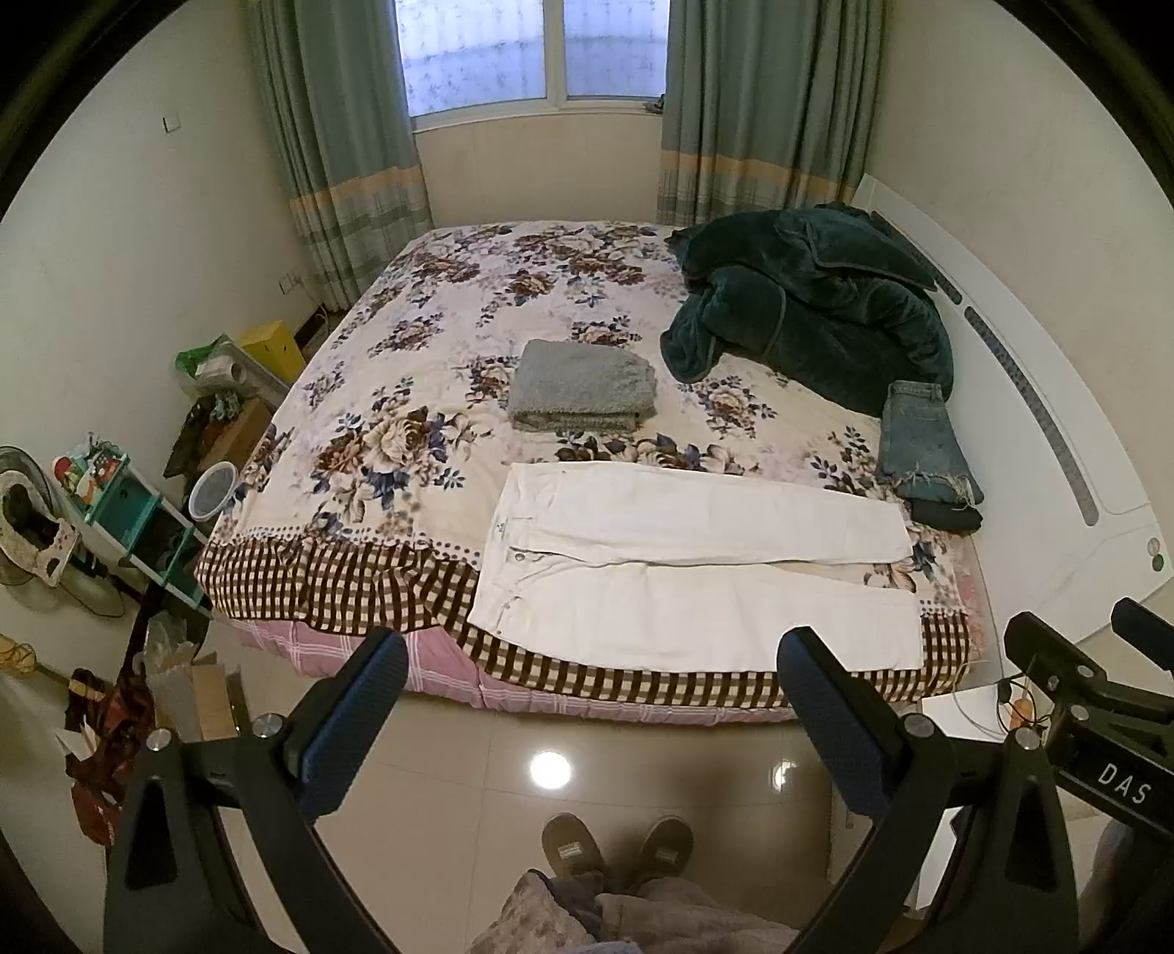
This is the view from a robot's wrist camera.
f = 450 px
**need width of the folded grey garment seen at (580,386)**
About 31.3 cm

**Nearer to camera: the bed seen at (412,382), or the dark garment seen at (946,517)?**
The dark garment

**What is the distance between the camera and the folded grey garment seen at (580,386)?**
About 93.5 cm

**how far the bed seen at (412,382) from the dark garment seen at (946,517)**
About 133.8 cm

